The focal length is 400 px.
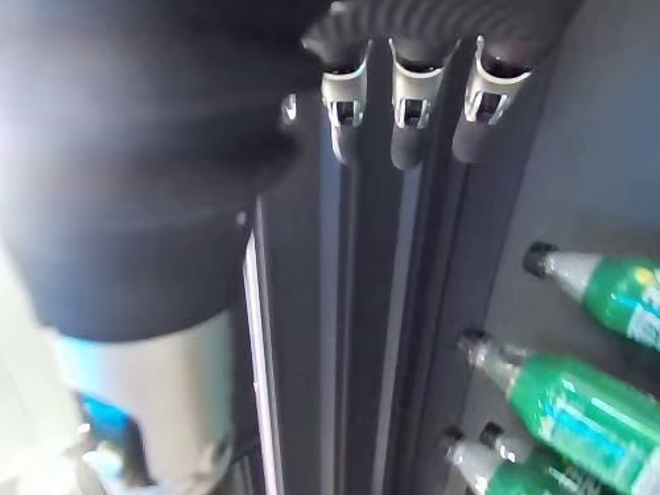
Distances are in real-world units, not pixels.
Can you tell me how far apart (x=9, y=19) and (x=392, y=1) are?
0.051 metres

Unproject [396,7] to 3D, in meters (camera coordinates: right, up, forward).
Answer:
(0.011, 0.040, 0.065)

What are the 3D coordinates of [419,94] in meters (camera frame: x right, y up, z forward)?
(0.032, 0.055, 0.141)

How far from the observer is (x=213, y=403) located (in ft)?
0.262

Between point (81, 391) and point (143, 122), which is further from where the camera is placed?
point (81, 391)

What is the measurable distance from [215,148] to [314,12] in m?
0.023

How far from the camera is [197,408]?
7.8 cm

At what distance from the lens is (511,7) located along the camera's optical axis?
6.6 centimetres

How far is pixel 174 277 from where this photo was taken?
0.061 m

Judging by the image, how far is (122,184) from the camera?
0.165 ft

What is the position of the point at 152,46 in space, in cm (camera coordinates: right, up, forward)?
(-1.9, 2.2, 4.3)

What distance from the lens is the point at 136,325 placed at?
0.064 metres

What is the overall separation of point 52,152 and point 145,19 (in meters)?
0.020

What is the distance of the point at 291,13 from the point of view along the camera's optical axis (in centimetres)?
5.1

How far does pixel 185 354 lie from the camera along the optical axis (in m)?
0.070

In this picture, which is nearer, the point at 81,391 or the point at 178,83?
the point at 178,83

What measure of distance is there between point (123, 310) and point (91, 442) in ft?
0.118

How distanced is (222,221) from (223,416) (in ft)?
0.153

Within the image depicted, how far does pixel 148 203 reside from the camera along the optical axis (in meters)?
0.052

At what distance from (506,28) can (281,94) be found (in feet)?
0.155

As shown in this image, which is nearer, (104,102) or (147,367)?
(104,102)
